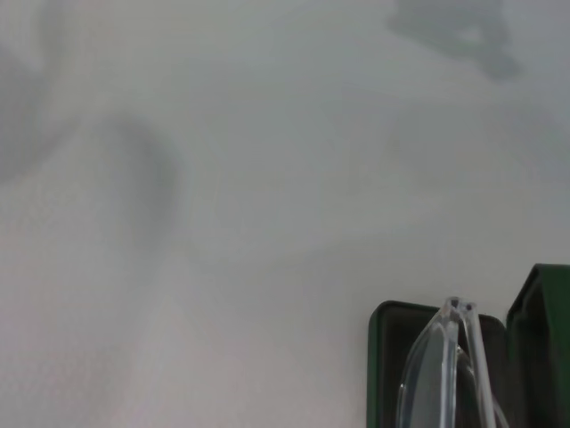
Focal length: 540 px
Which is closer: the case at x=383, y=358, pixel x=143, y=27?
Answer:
case at x=383, y=358
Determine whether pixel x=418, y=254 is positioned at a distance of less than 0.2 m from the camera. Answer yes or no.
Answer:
no
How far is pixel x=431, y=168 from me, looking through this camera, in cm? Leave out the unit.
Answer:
33.7
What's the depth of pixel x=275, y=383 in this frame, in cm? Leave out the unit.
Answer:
25.5
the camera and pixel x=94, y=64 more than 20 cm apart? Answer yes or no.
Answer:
yes
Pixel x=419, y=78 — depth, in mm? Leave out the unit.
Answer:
377
